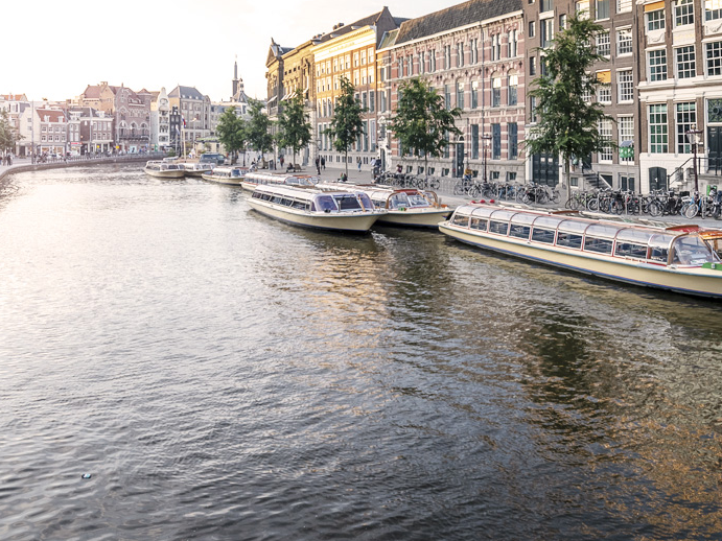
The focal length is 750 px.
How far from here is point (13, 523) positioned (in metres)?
10.9

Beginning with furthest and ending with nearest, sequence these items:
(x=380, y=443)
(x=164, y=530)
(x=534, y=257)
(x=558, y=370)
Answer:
(x=534, y=257) → (x=558, y=370) → (x=380, y=443) → (x=164, y=530)

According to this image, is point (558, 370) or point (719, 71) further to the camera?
point (719, 71)

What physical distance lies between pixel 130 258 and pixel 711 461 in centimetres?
2813

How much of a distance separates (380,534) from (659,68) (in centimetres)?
4276

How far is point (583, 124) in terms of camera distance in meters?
39.9

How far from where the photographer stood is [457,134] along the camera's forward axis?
62332 millimetres

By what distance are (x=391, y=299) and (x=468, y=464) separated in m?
13.0

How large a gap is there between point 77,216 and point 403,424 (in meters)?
45.0

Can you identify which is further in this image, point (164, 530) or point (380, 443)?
point (380, 443)

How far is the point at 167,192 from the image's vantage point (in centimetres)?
7750

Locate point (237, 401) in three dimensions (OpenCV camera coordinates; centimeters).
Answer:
(-241, 260, 1552)

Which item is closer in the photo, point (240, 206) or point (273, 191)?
point (273, 191)

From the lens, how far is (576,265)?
27826 millimetres

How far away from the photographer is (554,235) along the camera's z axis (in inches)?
1163

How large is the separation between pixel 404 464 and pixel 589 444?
10.6 feet

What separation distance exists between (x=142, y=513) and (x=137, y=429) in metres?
3.31

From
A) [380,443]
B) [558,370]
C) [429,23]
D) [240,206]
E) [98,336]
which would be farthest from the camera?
[429,23]

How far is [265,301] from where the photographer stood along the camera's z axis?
25.1 meters

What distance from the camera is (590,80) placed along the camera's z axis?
40378 millimetres

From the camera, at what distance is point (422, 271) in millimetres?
30163

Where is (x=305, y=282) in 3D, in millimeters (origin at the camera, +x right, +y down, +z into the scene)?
(-1989, 411, 28472)

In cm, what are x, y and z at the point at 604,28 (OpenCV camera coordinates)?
(1517, -1505, 4430)
